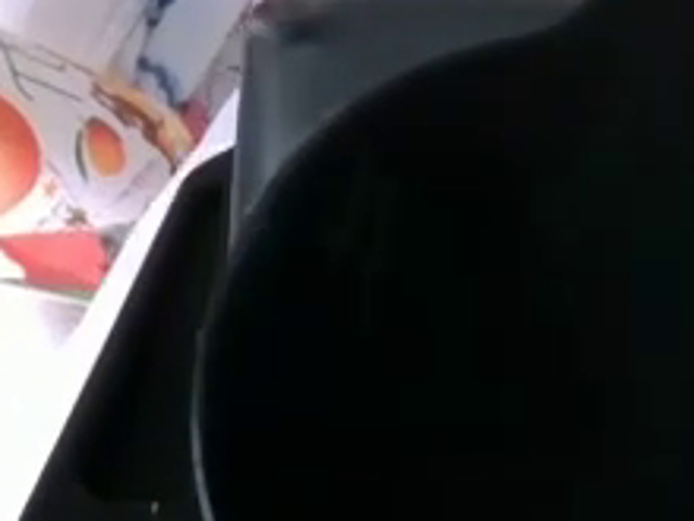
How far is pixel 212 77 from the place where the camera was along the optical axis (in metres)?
0.340

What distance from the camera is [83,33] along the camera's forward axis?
359 mm

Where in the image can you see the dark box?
(146, 456)

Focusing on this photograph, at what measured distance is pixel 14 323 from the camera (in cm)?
29.7

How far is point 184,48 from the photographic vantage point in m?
0.346

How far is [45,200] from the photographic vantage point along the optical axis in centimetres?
27.0

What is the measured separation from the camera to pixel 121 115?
29.9cm

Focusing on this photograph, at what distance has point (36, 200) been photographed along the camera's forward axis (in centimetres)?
26.7
